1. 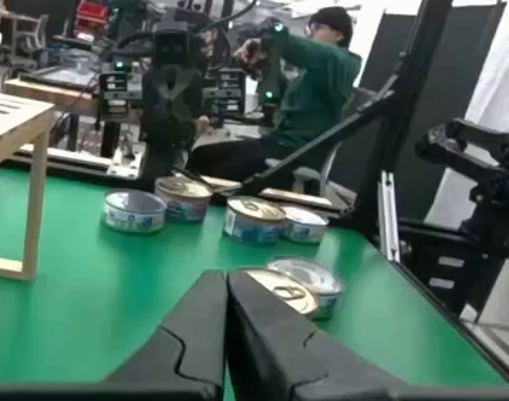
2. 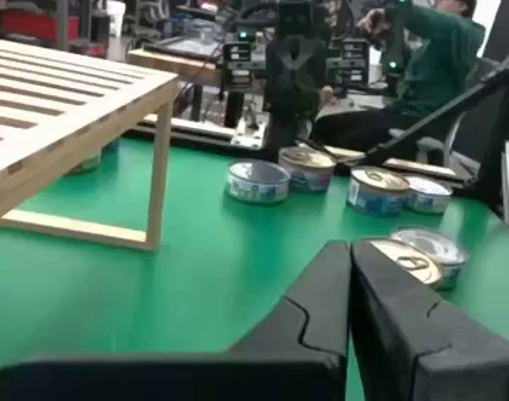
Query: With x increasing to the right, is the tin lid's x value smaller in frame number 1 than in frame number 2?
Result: yes
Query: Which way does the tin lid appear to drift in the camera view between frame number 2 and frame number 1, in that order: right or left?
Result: left
